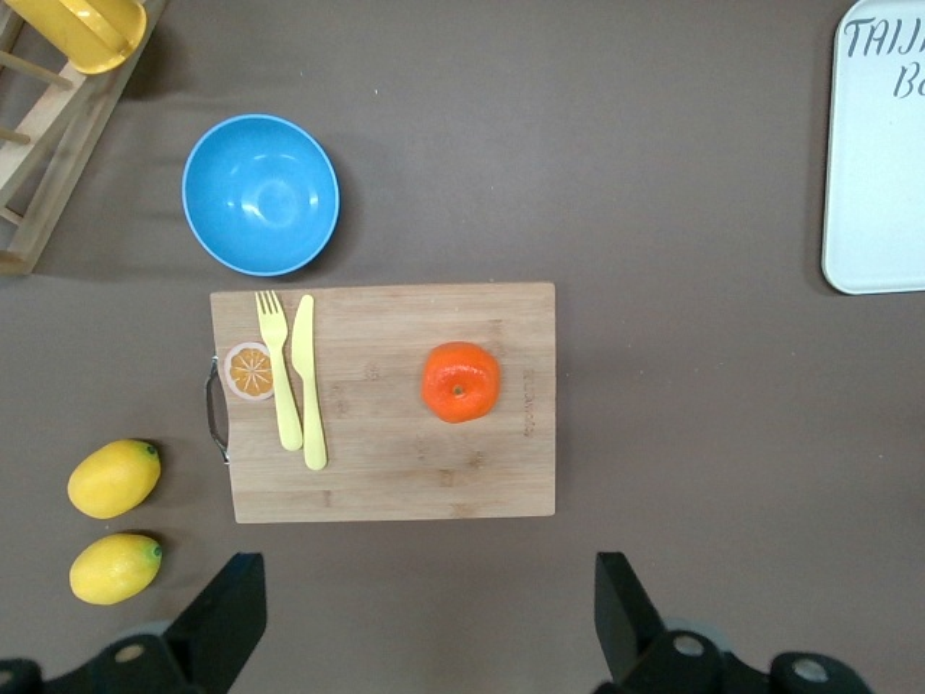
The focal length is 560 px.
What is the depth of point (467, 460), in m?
0.56
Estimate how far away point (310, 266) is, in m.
0.54
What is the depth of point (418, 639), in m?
0.61
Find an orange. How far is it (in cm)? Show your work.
Position in the image: (460, 386)
Edges: (456, 422), (466, 343)
Span in the image = sqrt((466 - 456)^2 + (422 - 343)^2) = 80 px
True span: about 7.2 cm
Depth = focal length * true span / span in the image = 560 * 7.2 / 80 = 50.4 cm
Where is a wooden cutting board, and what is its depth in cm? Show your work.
Position in the image: (402, 463)
Edges: (226, 407), (554, 399)
Span in the image = sqrt((554 - 226)^2 + (407 - 399)^2) = 328 px
True span: about 32.4 cm
Depth = focal length * true span / span in the image = 560 * 32.4 / 328 = 55.3 cm
